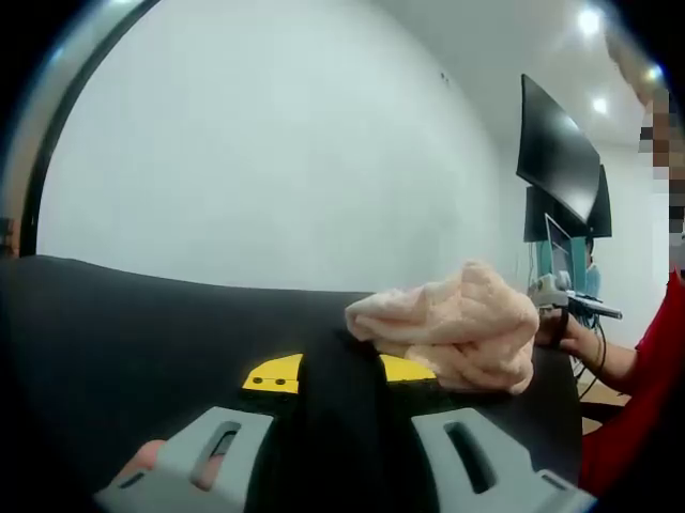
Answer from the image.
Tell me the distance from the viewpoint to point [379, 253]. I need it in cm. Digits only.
86.5
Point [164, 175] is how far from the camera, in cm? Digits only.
39.0
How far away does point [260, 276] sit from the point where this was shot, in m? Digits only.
0.592
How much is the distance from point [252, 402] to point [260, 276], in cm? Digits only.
56.4
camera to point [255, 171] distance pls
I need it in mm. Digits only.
546
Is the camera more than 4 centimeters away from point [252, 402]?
Yes
